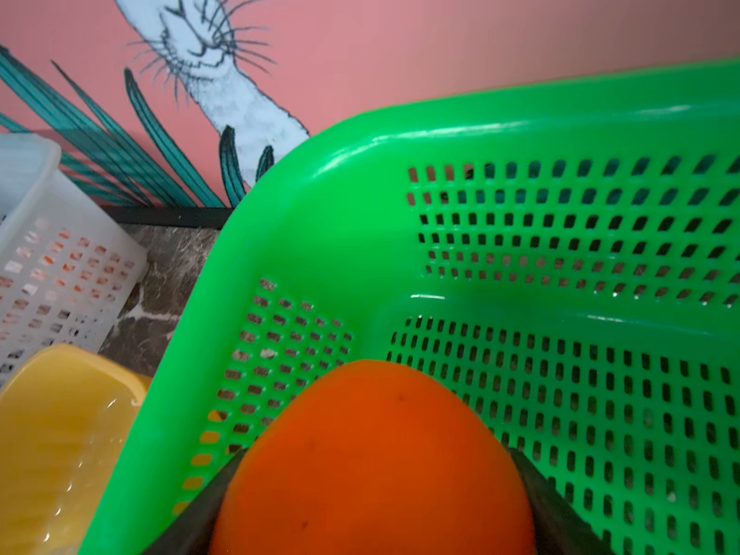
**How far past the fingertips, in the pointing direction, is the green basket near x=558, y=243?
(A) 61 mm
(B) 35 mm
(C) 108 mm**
A

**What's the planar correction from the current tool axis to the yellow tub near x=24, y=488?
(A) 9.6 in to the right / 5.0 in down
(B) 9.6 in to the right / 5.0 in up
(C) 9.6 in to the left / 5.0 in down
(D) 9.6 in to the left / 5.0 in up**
C

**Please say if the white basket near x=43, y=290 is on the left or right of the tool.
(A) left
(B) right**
A

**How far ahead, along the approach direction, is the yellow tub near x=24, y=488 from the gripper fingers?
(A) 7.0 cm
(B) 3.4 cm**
A

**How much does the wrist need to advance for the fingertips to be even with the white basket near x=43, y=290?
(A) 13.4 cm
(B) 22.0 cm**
A

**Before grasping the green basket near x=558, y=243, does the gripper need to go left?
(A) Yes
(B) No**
B

